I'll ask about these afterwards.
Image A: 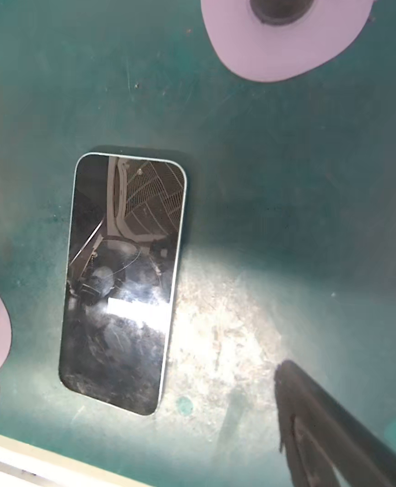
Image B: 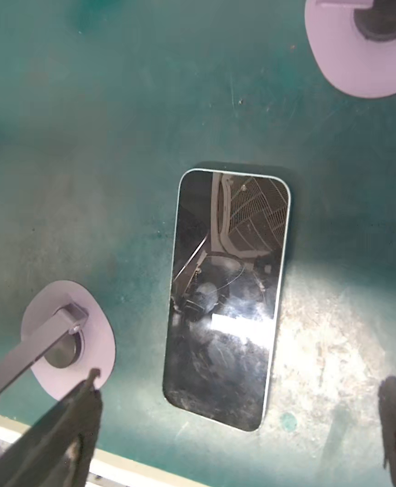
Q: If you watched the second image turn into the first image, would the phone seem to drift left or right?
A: Left.
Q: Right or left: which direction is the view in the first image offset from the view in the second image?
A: Right.
